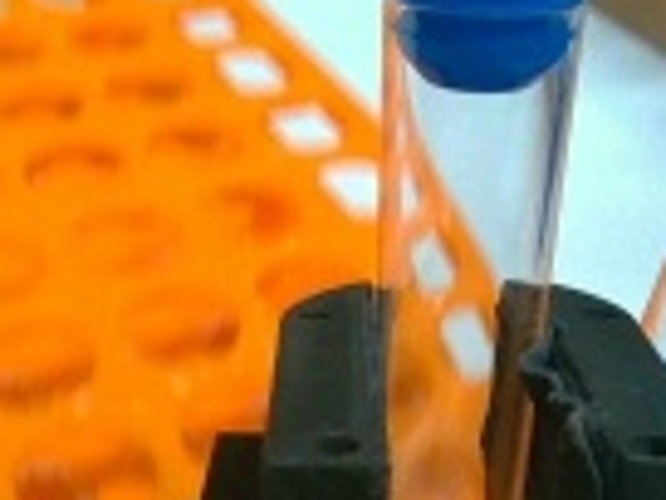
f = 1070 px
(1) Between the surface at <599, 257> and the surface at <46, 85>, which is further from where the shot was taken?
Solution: That would be the surface at <599, 257>.
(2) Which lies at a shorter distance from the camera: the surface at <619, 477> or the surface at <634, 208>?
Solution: The surface at <619, 477> is in front.
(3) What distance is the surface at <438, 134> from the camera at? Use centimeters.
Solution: 7.2 centimeters.
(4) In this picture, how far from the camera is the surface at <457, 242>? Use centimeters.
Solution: Roughly 7.5 centimeters from the viewpoint.
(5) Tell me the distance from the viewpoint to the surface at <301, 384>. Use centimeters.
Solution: 8.2 centimeters or so.
